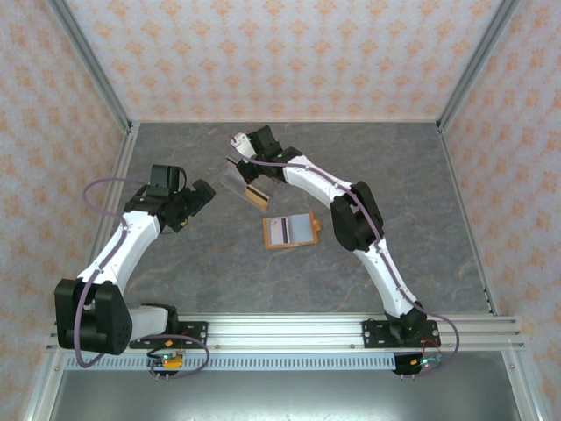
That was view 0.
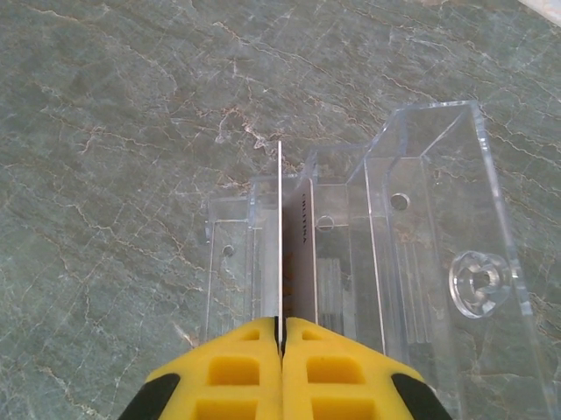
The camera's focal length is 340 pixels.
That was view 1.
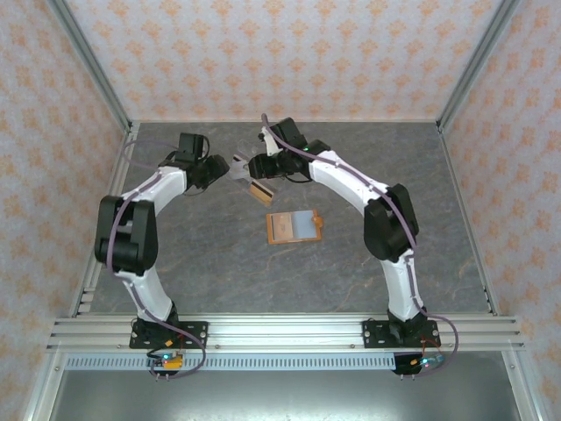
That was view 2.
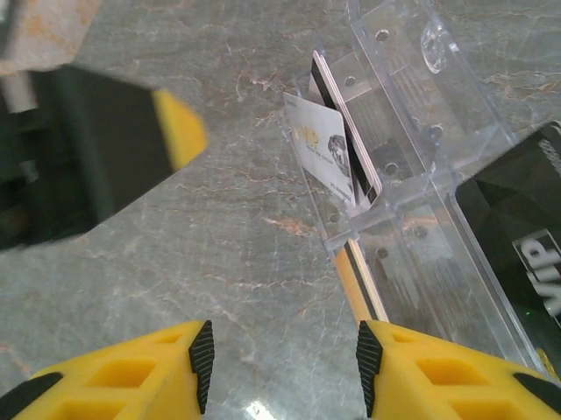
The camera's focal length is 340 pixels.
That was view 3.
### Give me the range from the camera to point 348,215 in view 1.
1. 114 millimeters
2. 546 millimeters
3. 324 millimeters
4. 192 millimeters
4. 192 millimeters

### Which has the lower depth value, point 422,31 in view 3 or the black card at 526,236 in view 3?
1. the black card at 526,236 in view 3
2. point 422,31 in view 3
1. the black card at 526,236 in view 3

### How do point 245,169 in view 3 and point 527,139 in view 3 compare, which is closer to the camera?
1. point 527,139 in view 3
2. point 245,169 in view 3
1. point 527,139 in view 3

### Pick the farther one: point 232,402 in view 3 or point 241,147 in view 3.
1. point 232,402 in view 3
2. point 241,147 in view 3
2. point 241,147 in view 3

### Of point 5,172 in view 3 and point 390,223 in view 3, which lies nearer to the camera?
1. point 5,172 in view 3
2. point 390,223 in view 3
1. point 5,172 in view 3

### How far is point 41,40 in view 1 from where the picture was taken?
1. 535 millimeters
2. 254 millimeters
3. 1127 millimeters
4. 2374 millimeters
2. 254 millimeters

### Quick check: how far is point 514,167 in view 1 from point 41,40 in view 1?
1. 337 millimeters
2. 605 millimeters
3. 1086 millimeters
1. 337 millimeters

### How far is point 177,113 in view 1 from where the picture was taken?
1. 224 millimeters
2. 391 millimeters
1. 224 millimeters

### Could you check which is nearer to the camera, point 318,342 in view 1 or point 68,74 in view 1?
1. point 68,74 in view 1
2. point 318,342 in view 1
2. point 318,342 in view 1

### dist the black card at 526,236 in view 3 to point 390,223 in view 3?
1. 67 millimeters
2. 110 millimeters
2. 110 millimeters

